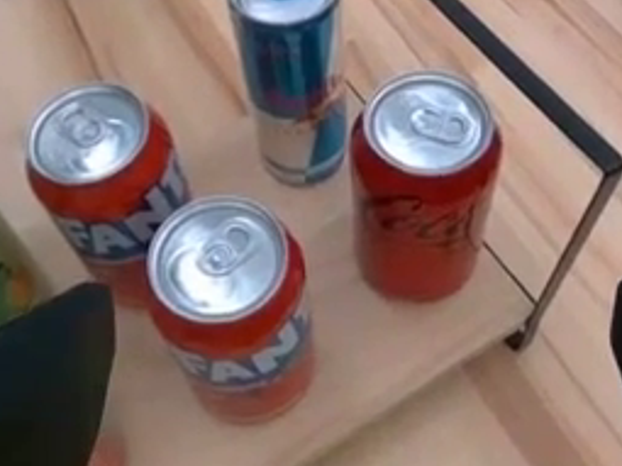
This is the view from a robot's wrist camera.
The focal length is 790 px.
Suppose a fan blew on the red can seen at (428, 135) from the side that faces the centre of the picture. Which way would it get pushed, left or right?
=> right
If the camera pans right, does the red can seen at (428, 135) leave the frame earlier or later than whatever is at the centre right now?
=> later
